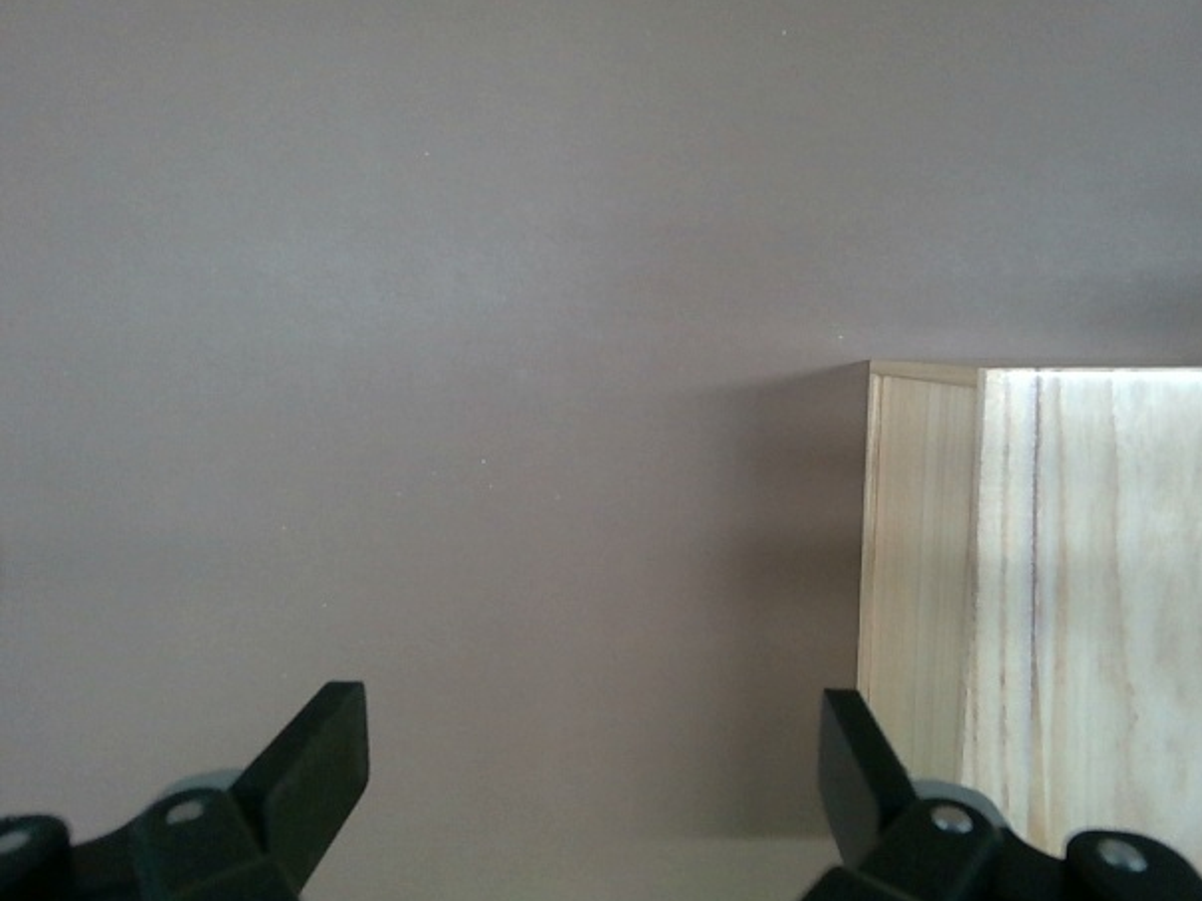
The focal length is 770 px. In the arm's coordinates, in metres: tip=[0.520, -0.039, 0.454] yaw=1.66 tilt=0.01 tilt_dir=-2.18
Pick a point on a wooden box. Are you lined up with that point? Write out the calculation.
Wooden box: at (1067, 633)
Spot straight below the gripper: (635, 473)
Error right in the image ≈ 0.240 m
Error up in the image ≈ -0.067 m
Image right, in the arm's axes = (cos(yaw), sin(yaw)) = (cos(1.66), sin(1.66)) = (-0.089, 0.996)
Image up, in the arm's axes = (-sin(yaw), cos(yaw)) = (-0.996, -0.089)
Move = error right × image right + error up × image up = 0.240 × (-0.089, 0.996) + (-0.067) × (-0.996, -0.089) = (0.045, 0.245) m
Target = tip + move = (0.520, -0.039) + (0.045, 0.245) = (0.565, 0.206) m
Length of the move = √(0.045² + 0.245²) = 0.249 m
Lined up (within 0.02 m)? 0.249 ≥ 0.02, so no
